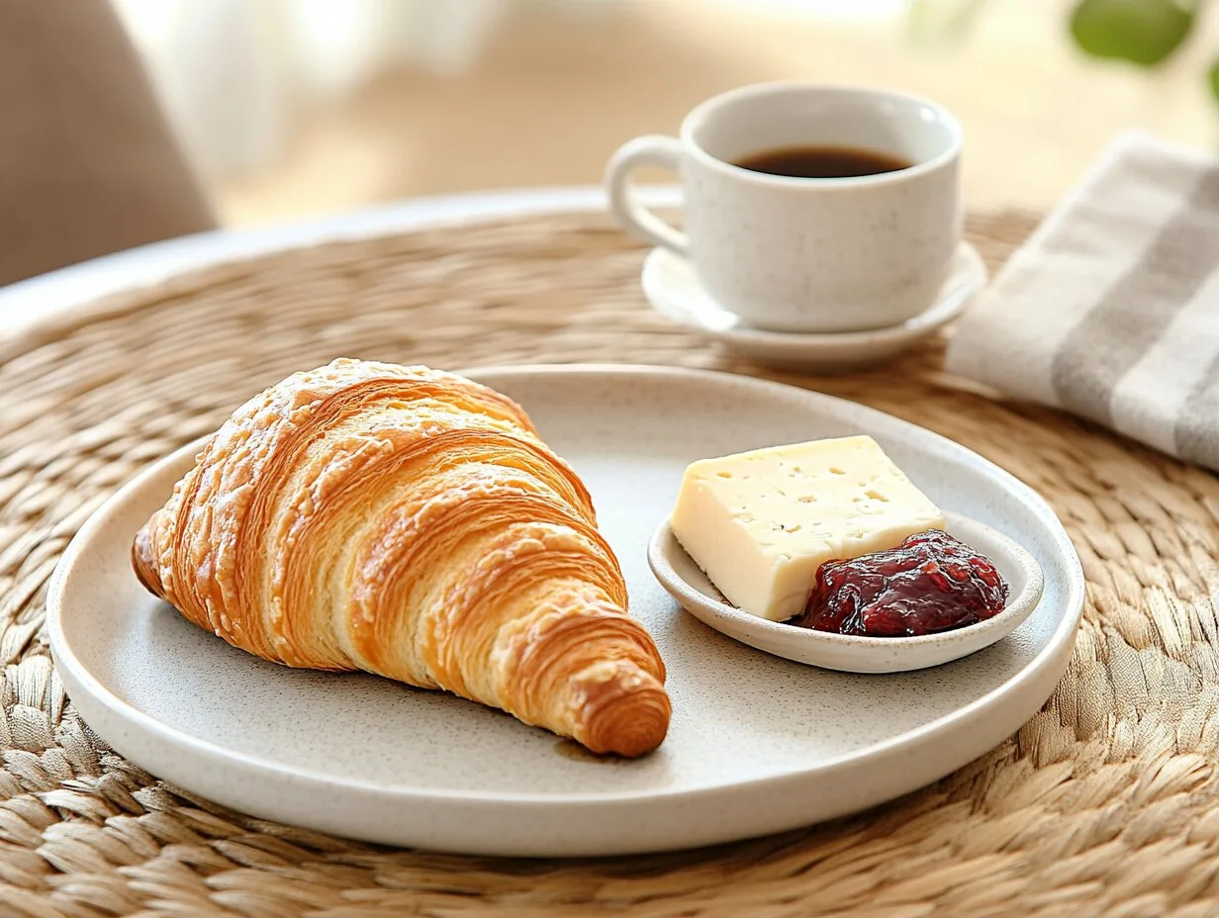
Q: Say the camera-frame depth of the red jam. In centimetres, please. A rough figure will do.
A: That's 55 cm.
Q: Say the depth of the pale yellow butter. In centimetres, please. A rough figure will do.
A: That's 58 cm.
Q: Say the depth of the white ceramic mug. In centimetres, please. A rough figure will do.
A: That's 69 cm.
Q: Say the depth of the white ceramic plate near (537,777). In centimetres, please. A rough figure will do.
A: That's 51 cm.
